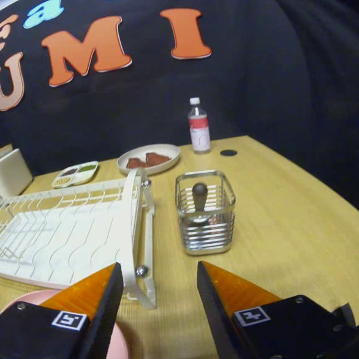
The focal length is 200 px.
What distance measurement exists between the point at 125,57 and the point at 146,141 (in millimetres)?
374

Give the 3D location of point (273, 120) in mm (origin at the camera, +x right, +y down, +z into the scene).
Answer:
(389, -272, 718)

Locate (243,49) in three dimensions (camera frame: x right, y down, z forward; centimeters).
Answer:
(26.0, -55.5, 57.4)

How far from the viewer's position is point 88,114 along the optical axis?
65.4cm

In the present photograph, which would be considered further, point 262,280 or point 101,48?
point 101,48

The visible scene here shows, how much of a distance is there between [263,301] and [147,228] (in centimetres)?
25.1

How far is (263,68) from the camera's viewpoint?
0.611m

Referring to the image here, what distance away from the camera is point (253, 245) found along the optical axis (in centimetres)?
25.4

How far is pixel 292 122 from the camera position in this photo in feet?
2.157

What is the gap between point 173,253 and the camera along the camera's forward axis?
0.868 ft

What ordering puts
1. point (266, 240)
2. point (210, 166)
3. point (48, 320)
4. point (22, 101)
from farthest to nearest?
point (22, 101), point (210, 166), point (266, 240), point (48, 320)

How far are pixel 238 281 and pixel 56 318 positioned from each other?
4.02 inches

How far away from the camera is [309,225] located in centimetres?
26.2

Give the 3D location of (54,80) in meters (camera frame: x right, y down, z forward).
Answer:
(-0.457, -0.441, 0.562)

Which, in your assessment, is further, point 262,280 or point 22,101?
point 22,101

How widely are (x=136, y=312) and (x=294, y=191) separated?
1.182 feet

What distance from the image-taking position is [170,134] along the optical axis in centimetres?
72.6

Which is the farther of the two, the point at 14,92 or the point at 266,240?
the point at 14,92

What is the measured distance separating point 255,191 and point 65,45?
2.735 feet

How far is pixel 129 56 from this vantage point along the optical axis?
1.844 ft

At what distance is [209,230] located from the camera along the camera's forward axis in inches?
9.33

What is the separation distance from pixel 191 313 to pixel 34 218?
0.408m

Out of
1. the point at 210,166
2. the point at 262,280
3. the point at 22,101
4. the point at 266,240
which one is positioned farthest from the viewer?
the point at 22,101
